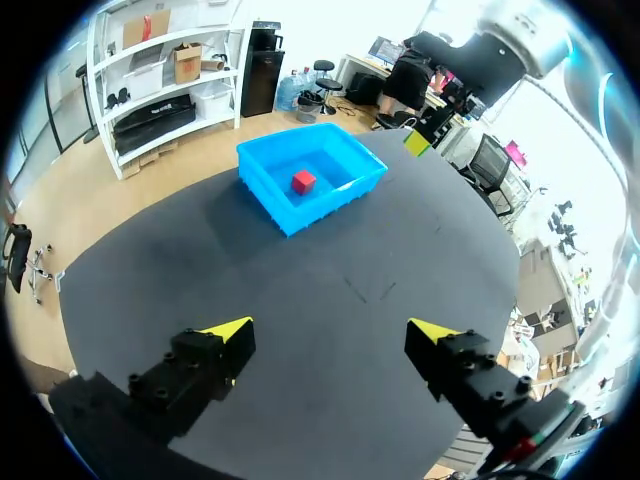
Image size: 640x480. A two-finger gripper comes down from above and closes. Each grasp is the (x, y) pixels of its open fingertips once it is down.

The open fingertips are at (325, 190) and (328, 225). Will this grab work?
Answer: Yes

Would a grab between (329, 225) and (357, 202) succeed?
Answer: No

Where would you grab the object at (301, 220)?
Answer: [[338, 183], [358, 205]]

